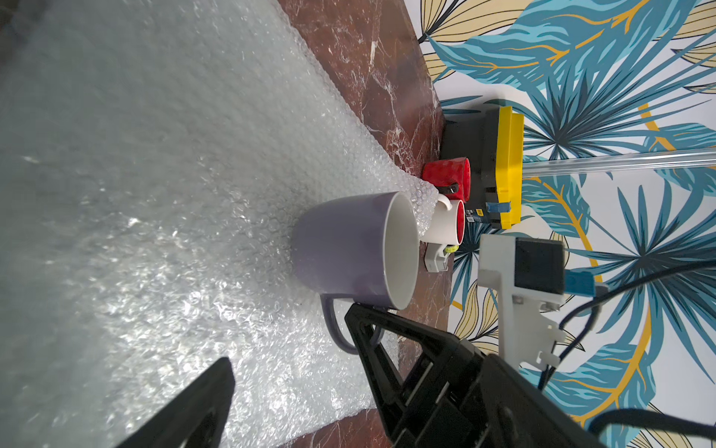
Towing the white mug @ <446, 230> and the lavender mug @ <354, 238> away from the lens together, is the white mug @ <446, 230> the trailing one?
No.

Should someone who says the white mug @ <446, 230> appears right of the gripper in the wrist camera view be corrected?
No.

If this scene were split into depth-ordered layers for compositing, would the layer for the lavender mug @ <354, 238> sit above the layer for the white mug @ <446, 230>?
Yes.

